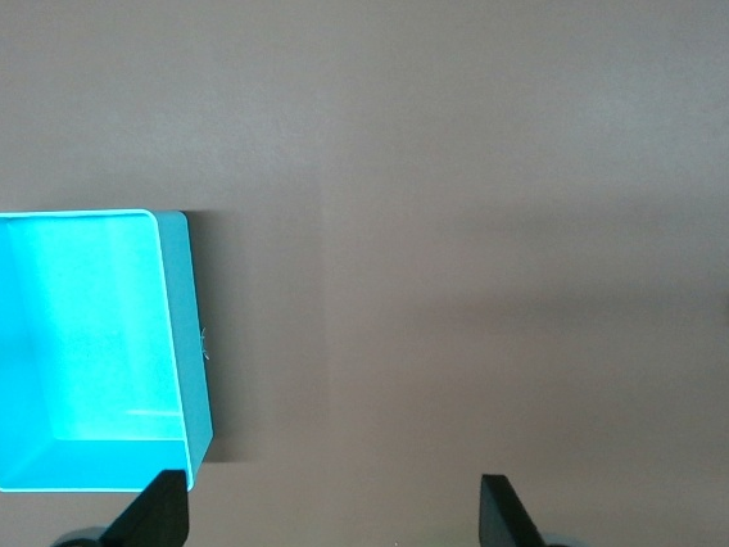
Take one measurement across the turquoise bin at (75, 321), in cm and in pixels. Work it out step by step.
Real size ≈ 33.2 cm
Edge pixels: (76, 212), (84, 491)
Size in the image = √((84 - 76)² + (491 - 212)²) = 279 px
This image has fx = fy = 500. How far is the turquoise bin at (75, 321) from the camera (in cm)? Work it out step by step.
Depth = focal length × real size / size in the image = 500 × 33.2 / 279 = 59.5 cm
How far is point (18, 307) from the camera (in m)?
0.622
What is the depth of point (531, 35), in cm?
52.0
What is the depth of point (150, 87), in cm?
54.7
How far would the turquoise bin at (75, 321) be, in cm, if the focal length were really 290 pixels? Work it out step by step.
Depth = focal length × real size / size in the image = 290 × 33.2 / 279 = 34.5 cm
